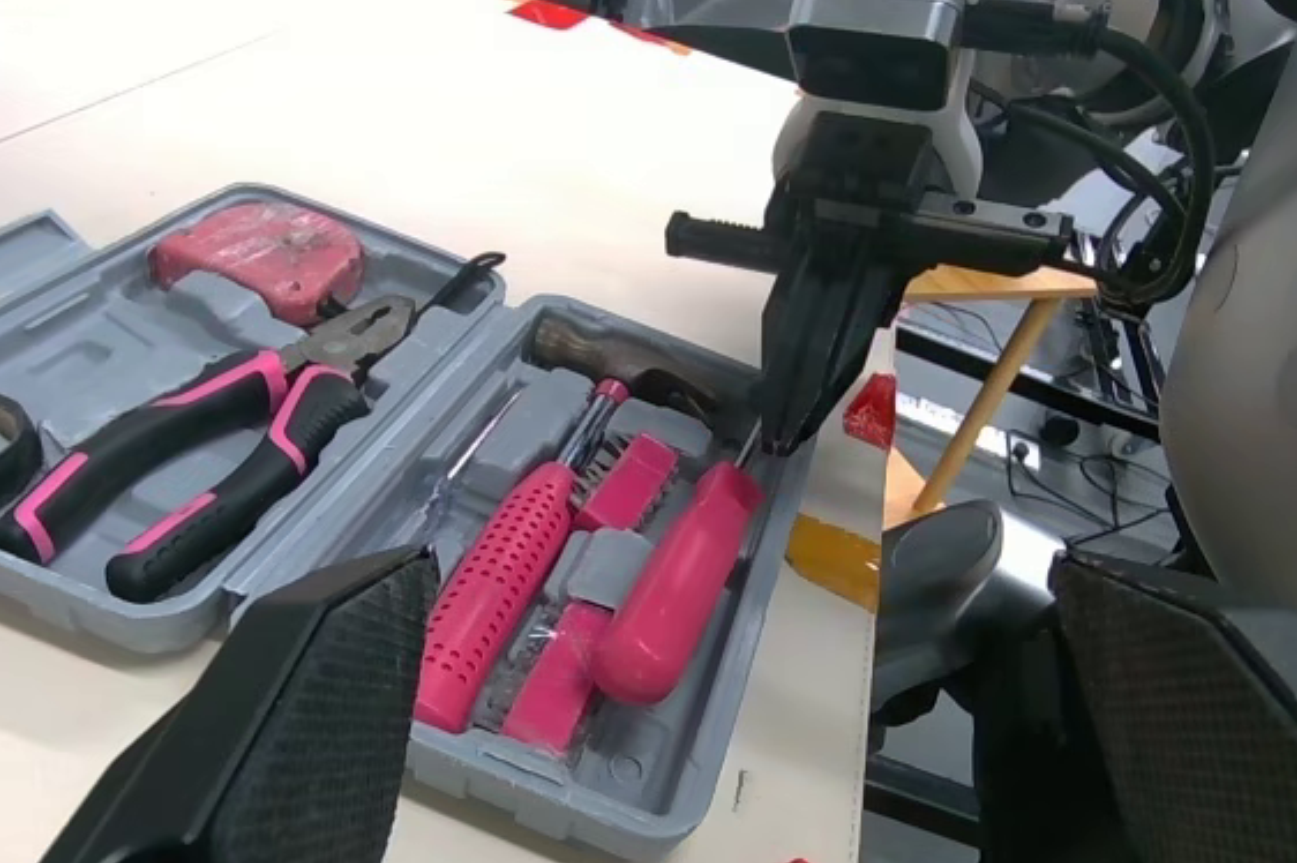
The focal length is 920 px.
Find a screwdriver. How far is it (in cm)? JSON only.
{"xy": [647, 644], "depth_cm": 22.7}
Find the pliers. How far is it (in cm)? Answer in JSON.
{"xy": [303, 388], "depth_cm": 27.5}
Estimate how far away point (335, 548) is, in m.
0.236
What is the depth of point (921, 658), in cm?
43.1
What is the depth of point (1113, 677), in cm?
9.0
